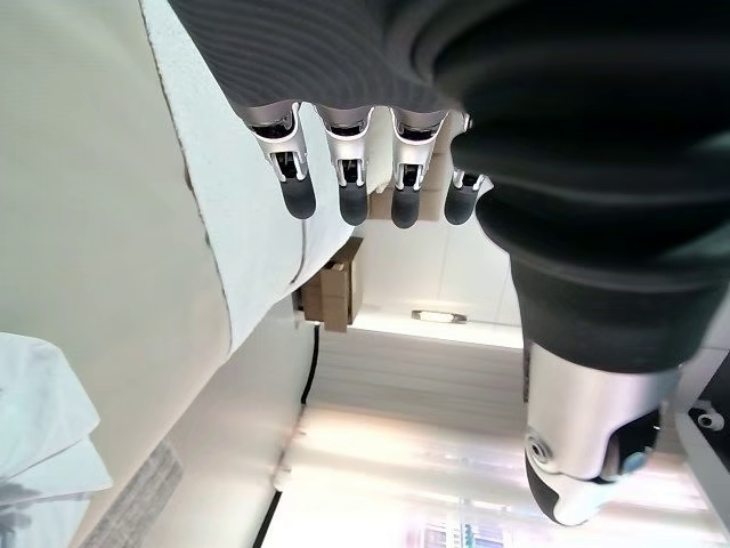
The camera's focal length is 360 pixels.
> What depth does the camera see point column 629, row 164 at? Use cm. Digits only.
4.2
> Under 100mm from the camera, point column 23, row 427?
nope
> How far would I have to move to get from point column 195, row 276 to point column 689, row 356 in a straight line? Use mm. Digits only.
577
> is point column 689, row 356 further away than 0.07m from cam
nope
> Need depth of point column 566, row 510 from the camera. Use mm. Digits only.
73
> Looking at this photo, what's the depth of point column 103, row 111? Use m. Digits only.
0.362
